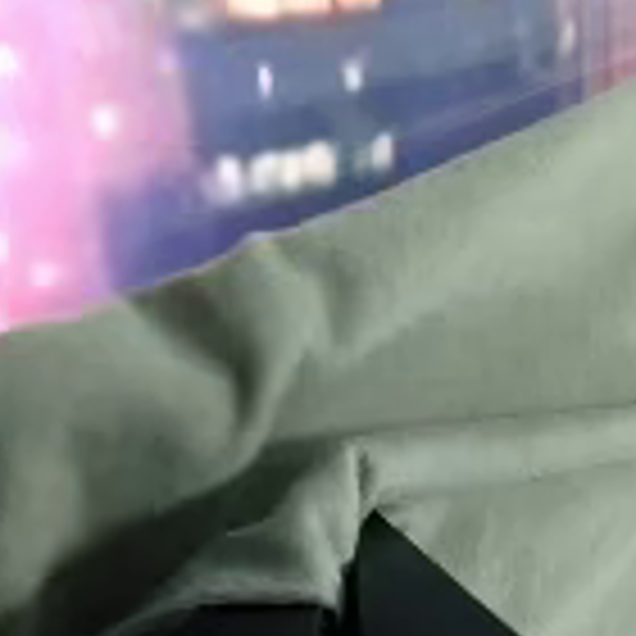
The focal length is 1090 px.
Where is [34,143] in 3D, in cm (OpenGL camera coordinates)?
(-4.0, 2.5, -15.6)

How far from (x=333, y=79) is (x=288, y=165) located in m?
0.02

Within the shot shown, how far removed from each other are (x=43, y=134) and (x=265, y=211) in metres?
0.04

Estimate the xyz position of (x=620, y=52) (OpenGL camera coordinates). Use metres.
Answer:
(0.069, 0.060, -0.251)

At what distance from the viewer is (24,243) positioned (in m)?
0.16

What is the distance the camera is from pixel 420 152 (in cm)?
21.0

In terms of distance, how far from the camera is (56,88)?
0.516 ft

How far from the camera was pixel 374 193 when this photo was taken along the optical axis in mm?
203

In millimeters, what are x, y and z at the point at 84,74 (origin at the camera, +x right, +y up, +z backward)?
(-34, 35, -160)

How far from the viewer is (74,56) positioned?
158 millimetres

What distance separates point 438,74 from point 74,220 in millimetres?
82

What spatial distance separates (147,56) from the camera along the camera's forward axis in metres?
0.17

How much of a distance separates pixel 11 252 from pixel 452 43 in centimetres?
9.9

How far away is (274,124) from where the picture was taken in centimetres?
18.5

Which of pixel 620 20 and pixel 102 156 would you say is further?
pixel 620 20

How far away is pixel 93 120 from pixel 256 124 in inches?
1.21

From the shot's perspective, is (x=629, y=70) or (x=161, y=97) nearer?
(x=161, y=97)

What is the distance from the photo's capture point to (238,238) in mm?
183

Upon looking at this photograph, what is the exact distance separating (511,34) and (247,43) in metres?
0.07

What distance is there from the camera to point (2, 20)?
150 millimetres

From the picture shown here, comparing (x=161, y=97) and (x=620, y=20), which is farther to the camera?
(x=620, y=20)
